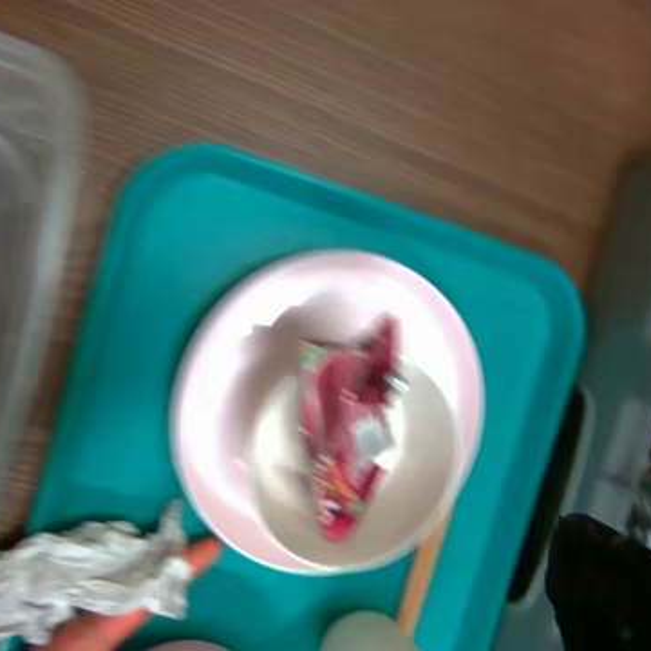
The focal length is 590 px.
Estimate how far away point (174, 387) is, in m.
0.33
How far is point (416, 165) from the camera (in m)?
0.36
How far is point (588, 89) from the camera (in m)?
0.38
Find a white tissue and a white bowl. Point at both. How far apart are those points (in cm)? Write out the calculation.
White tissue: at (102, 570), depth ~ 30.0 cm
White bowl: at (324, 292), depth ~ 33.1 cm
Difference across the image ~ 18.6 cm
Depth difference = 33.1 - 30.0 = 3.1 cm
Distance = sqrt(difference across the image**2 + depth difference**2) = sqrt(18.6**2 + 3.1**2) = 18.9 cm
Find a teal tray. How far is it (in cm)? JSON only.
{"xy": [219, 210], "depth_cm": 32.3}
